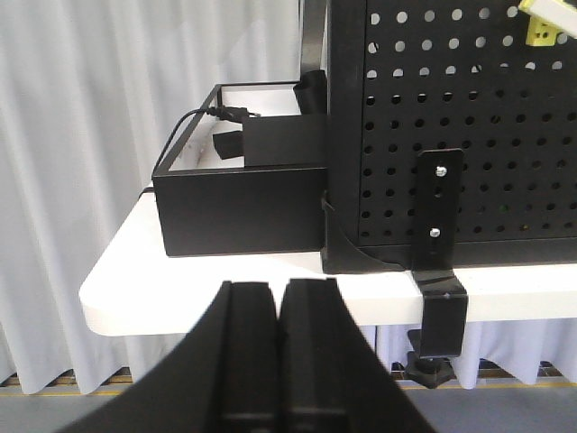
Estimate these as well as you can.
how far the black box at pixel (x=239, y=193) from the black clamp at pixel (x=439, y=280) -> About 16.0 centimetres
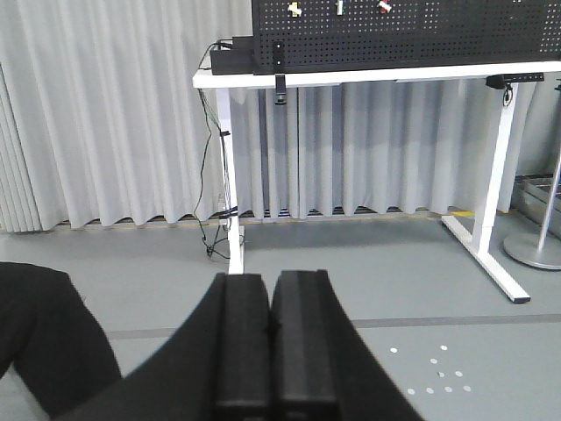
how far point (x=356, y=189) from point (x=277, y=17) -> About 117.3 centimetres
